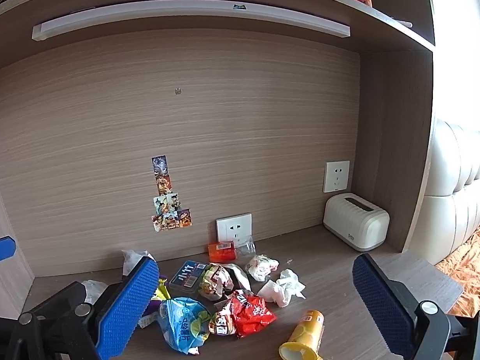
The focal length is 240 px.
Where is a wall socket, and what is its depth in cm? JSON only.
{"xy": [336, 176], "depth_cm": 63.4}
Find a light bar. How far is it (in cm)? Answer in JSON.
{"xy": [189, 7], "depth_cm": 23.0}
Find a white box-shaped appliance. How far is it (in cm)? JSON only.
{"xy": [356, 222], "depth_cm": 54.1}
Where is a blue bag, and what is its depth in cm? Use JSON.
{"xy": [184, 325], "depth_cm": 29.8}
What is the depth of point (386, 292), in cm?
7.7
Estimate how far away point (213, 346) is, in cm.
31.9
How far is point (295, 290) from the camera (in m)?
0.40
